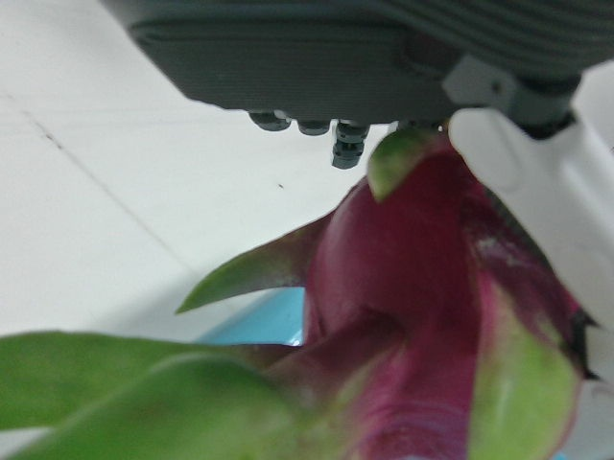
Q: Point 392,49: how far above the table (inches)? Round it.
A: Roughly 9 inches.
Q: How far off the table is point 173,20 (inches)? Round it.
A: Roughly 9 inches.
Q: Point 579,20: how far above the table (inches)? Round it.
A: Roughly 10 inches.
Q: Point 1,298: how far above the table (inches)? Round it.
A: Roughly 0 inches.
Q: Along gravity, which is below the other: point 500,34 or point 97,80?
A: Point 97,80.
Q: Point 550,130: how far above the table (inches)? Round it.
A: Roughly 9 inches.
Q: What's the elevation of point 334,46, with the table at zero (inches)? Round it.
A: Roughly 9 inches.
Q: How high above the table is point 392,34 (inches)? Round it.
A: Roughly 9 inches.
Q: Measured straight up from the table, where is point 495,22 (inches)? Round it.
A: Roughly 10 inches.
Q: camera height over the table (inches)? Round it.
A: Roughly 9 inches.
